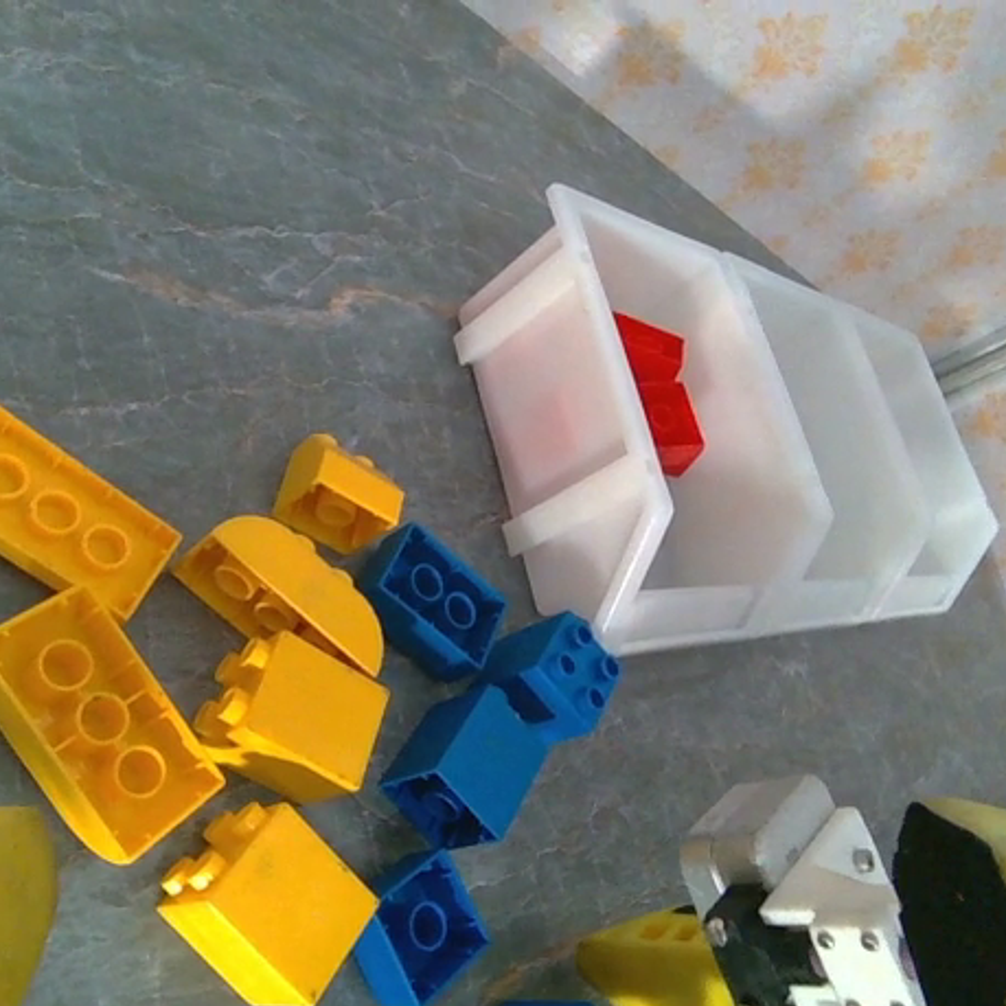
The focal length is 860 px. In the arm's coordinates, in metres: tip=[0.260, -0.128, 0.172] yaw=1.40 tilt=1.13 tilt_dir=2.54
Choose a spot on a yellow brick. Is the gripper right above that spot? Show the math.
Yellow brick: pixel (266, 904)
Where the gripper would land: (25, 934)
Error right in the image ≈ 0.045 m
Error up in the image ≈ 0.008 m
Image right, in the arm's axes = (cos(yaw), sin(yaw)) = (cos(1.40), sin(1.40)) = (0.170, 0.985)
Image up, in the arm's axes = (-sin(yaw), cos(yaw)) = (-0.985, 0.170)
Move = error right · image right + error up · image up = 0.045 · (0.170, 0.985) + 0.008 · (-0.985, 0.170) = (0.000, 0.046) m
Goal = tip + move = (0.260, -0.128) + (0.000, 0.046) = (0.260, -0.082) m
Distance to move = √(0.000² + 0.046²) = 0.046 m
Lined up (within 0.02 m)? 0.046 ≥ 0.02, so no
